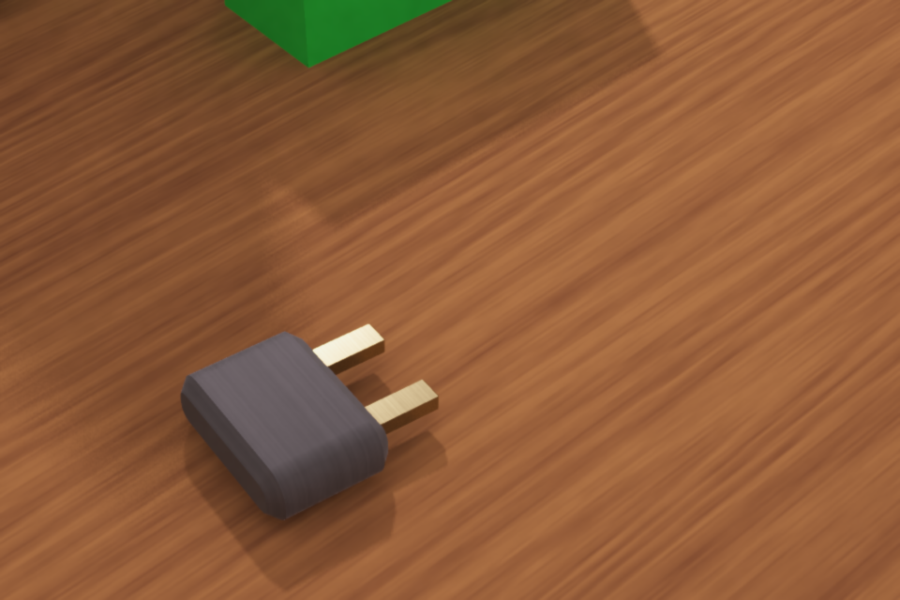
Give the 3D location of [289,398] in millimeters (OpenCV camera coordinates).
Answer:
(-35, 21, 420)

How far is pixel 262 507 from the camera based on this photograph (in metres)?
0.410

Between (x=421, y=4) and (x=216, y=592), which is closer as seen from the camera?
(x=216, y=592)

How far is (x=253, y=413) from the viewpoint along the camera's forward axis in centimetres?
41.7

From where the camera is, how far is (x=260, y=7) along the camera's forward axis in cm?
54.1

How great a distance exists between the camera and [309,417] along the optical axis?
41.6cm

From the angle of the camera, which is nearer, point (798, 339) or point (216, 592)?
point (216, 592)

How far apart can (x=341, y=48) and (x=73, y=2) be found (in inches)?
3.25

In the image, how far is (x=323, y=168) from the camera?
1.646 ft

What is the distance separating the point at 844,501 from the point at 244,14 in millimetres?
232

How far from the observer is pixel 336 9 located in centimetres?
52.9

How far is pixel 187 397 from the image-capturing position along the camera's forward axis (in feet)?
1.393

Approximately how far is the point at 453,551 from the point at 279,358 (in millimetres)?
60

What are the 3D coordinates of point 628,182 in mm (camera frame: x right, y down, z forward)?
(46, -30, 496)

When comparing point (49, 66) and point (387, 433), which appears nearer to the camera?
point (387, 433)

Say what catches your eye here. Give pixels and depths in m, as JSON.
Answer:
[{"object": "charger", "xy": [297, 418], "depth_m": 0.416}]

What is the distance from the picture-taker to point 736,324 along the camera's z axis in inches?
17.98

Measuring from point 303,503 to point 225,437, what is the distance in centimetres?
2.3
